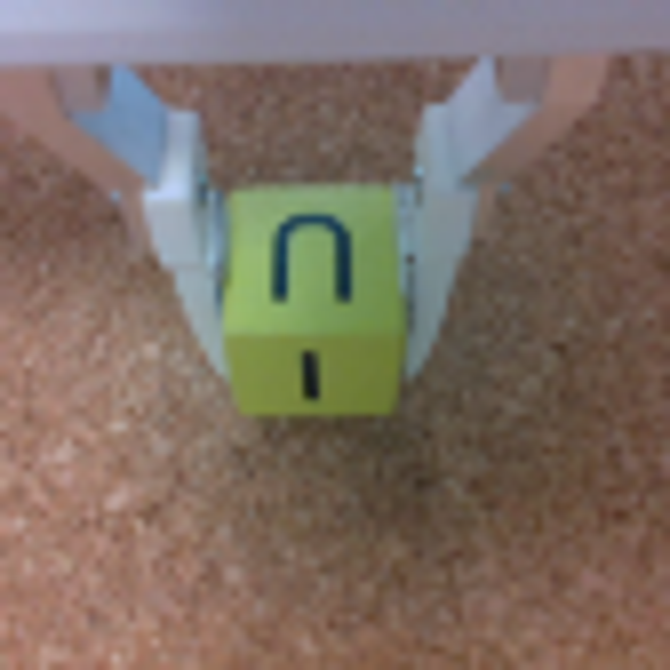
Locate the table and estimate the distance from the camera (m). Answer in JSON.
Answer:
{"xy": [323, 538], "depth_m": 0.181}

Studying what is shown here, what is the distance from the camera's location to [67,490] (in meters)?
0.188

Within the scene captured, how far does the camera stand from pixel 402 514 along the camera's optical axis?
7.21 inches

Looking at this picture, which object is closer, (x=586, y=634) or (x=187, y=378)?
(x=586, y=634)

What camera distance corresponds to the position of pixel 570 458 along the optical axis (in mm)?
188

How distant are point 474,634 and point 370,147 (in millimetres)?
132

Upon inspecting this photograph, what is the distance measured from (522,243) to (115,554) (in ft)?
0.408

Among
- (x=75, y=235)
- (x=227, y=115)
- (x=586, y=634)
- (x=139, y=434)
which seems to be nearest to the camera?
(x=586, y=634)

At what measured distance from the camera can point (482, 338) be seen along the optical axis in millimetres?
204

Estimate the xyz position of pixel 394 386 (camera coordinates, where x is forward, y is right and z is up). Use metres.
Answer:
(0.173, 0.011, -0.011)

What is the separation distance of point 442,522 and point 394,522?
0.41 inches

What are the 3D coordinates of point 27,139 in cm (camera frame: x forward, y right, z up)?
(24.2, -9.0, 5.6)

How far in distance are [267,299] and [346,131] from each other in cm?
9.9

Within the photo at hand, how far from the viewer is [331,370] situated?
0.166 m

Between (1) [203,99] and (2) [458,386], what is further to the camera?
(1) [203,99]

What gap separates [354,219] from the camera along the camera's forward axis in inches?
6.33

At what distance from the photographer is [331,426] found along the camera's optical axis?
194 millimetres

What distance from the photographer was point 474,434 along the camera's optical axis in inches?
7.55
